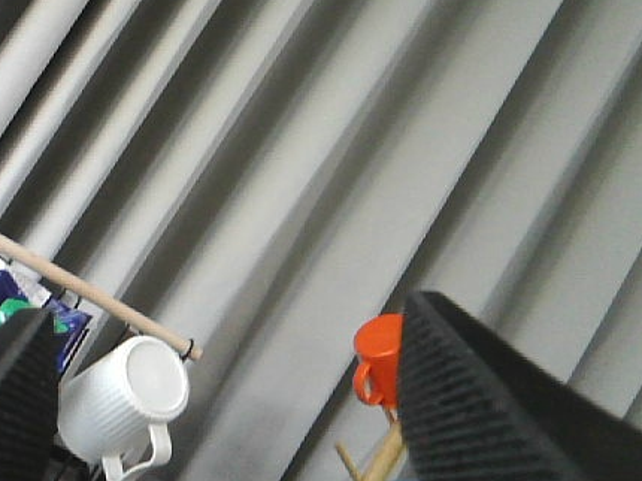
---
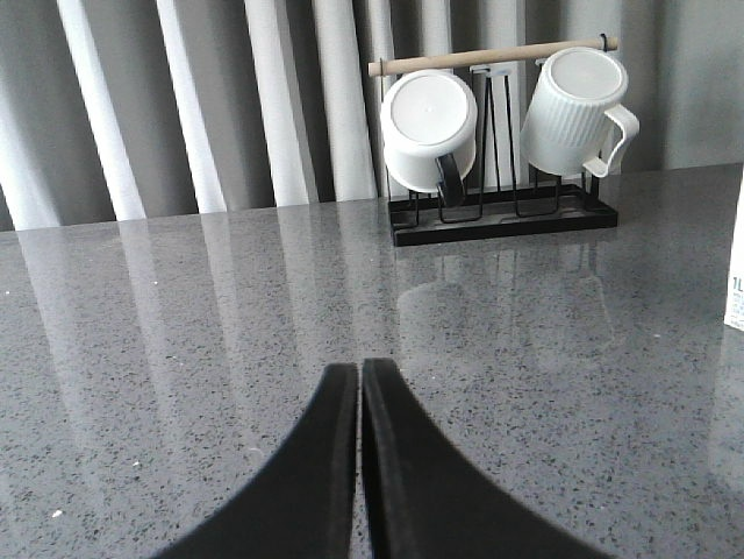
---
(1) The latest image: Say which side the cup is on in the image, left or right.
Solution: right
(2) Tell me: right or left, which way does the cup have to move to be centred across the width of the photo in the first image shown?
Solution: right
